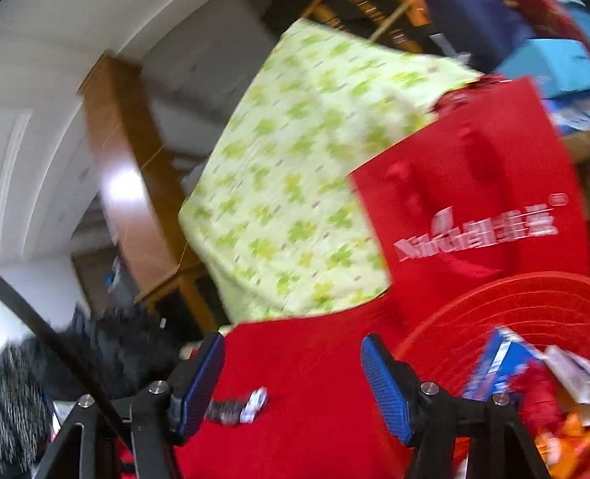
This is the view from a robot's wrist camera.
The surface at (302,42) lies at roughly 105.4 cm from the camera.
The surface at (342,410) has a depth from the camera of 34.7 cm.
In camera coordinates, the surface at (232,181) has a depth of 129.1 cm.
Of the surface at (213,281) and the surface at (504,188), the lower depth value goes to the surface at (504,188).
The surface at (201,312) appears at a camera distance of 121.3 cm.
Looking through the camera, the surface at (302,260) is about 114.2 cm away.
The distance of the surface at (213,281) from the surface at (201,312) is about 20.8 cm.
